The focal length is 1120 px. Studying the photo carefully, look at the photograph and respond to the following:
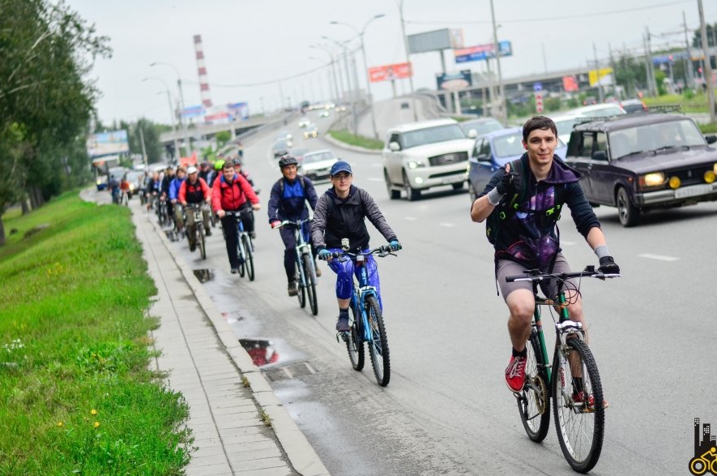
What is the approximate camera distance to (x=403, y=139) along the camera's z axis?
31.1 m

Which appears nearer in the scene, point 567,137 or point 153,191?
point 567,137

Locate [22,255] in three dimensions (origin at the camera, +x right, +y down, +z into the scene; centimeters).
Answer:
(-1016, 51, 3389)

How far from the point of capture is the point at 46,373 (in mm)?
10238

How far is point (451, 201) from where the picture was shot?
93.6 ft

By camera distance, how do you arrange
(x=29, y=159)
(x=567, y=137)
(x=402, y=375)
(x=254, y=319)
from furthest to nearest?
(x=29, y=159) → (x=567, y=137) → (x=254, y=319) → (x=402, y=375)

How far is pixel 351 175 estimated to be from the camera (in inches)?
390

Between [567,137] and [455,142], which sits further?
[455,142]

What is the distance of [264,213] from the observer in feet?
114

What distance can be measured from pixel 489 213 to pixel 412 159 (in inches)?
942

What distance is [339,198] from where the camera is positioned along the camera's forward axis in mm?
9843

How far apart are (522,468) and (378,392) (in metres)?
2.80

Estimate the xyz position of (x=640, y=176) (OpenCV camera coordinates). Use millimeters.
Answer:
(4223, -922, 16819)

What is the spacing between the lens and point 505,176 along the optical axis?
19.1ft

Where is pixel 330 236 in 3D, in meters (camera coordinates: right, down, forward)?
(-0.24, -0.01, 9.94)

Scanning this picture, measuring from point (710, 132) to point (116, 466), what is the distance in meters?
32.0

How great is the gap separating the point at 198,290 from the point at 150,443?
912 cm

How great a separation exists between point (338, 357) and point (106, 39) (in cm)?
3822

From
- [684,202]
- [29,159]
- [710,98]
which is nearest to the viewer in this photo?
[684,202]

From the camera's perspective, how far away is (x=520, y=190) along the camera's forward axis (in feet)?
19.2

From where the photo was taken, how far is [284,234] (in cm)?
1425

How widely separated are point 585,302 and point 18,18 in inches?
1337

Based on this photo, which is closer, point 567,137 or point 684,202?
point 684,202
